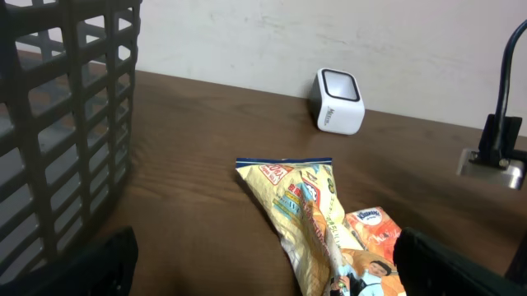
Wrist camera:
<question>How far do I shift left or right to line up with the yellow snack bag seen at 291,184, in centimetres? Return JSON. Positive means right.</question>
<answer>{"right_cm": 2.9}</answer>
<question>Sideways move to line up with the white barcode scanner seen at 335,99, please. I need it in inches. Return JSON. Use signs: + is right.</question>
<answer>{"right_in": 5.1}</answer>
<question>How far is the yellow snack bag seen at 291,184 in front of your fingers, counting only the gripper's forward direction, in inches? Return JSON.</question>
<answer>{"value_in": 6.9}</answer>
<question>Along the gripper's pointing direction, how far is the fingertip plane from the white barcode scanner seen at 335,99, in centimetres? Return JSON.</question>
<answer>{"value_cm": 41.7}</answer>
